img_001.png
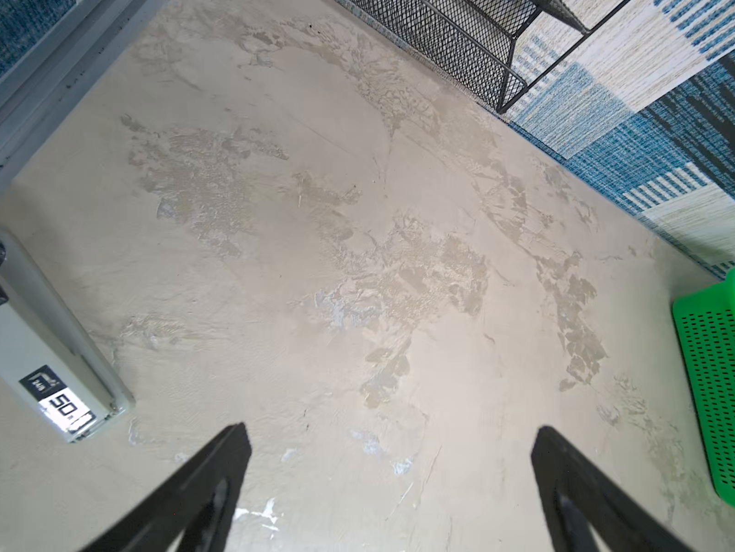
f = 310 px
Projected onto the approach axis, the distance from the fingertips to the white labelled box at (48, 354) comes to 7.9 cm.
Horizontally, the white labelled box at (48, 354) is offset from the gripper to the left.
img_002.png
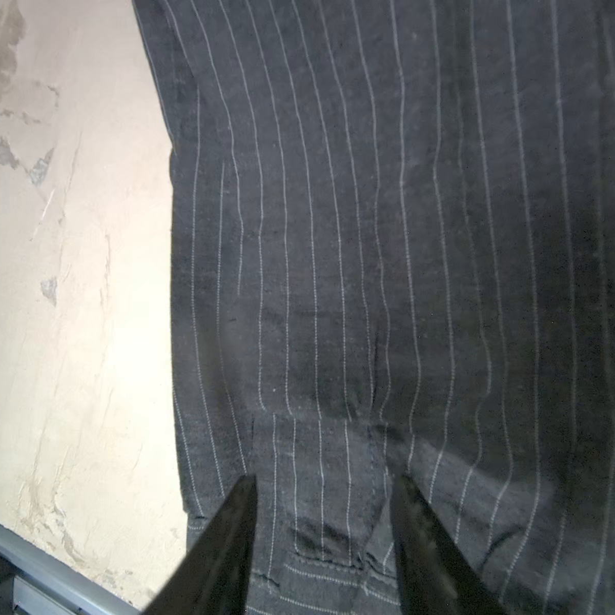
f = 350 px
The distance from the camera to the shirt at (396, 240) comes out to 13.7 cm.
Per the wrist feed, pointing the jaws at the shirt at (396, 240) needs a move up.
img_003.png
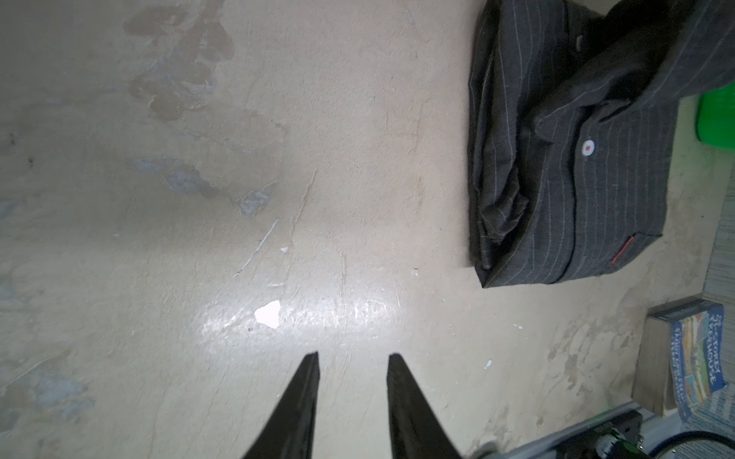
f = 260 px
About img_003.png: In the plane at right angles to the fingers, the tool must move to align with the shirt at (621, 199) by 24.2 cm right and 0.2 cm up.
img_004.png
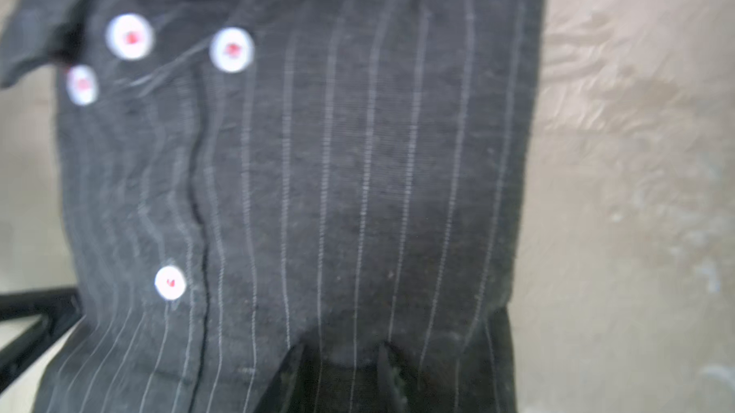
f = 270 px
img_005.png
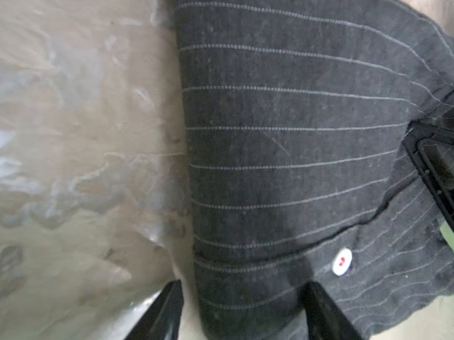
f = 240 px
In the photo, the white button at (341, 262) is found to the right of the gripper.
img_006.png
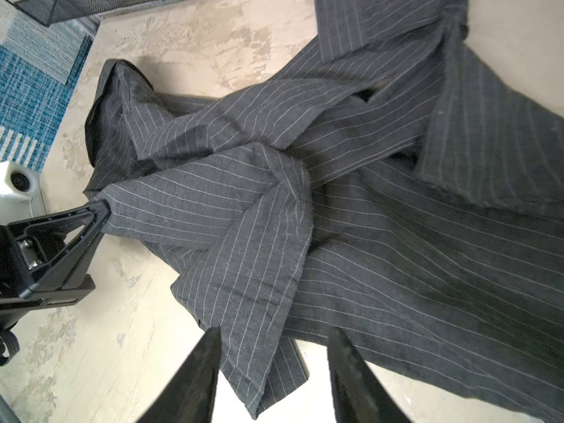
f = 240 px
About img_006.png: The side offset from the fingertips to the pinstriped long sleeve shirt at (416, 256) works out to 11.6 cm right.
